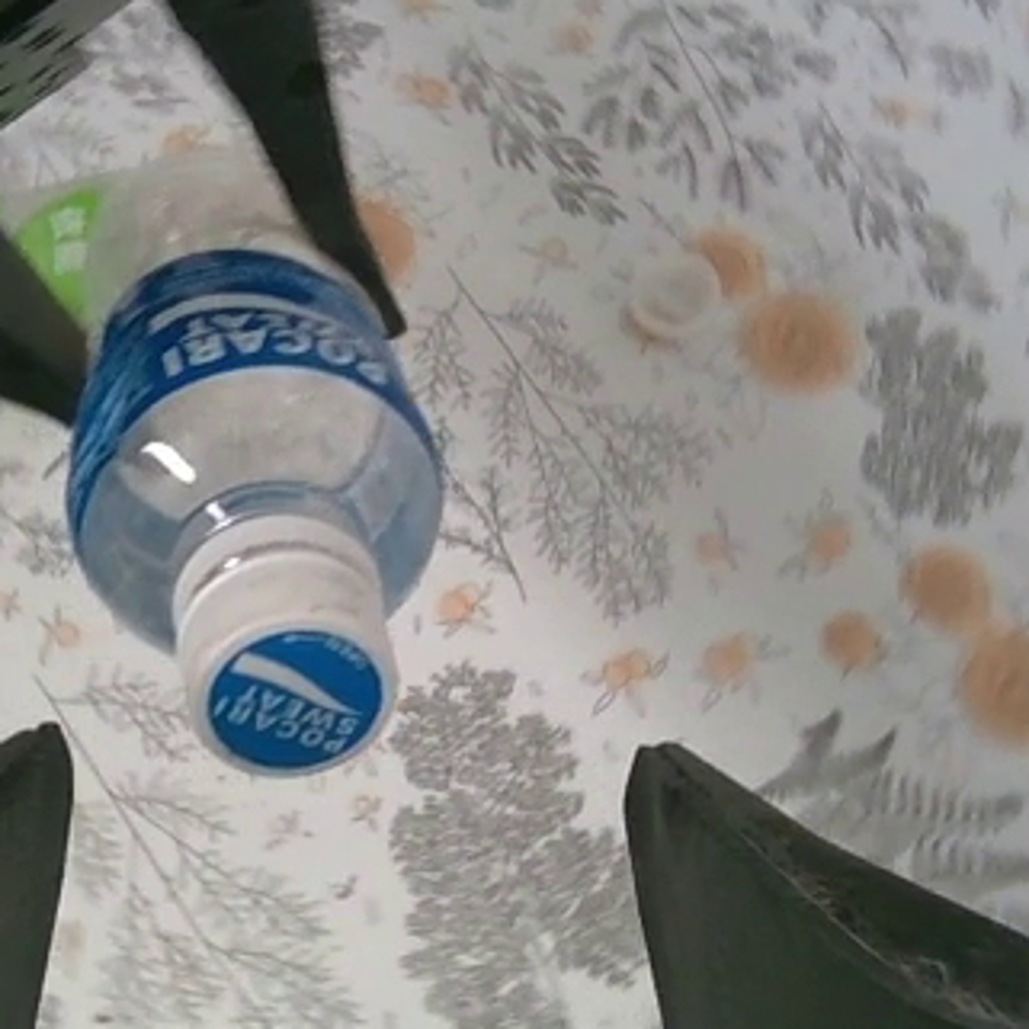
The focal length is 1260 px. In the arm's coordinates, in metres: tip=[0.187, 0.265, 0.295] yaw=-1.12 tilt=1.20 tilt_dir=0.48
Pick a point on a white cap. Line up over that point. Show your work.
White cap: pixel (286, 665)
Where the gripper would land: (421, 938)
Error right in the picture ≈ -0.010 m
Error up in the picture ≈ 0.017 m
Picture right, in the arm's axes = (cos(yaw), sin(yaw)) = (cos(-1.12), sin(-1.12)) = (0.436, -0.900)
Picture up, in the arm's axes = (-sin(yaw), cos(yaw)) = (0.900, 0.436)
Move = error right × picture right + error up × picture up = -0.010 × (0.436, -0.900) + 0.017 × (0.900, 0.436) = (0.011, 0.016) m
New position = tip + move = (0.187, 0.265) + (0.011, 0.016) = (0.198, 0.281) m
Distance to move = √(0.011² + 0.016²) = 0.019 m
Lined up already (within 0.02 m)? 0.019 < 0.02, so yes
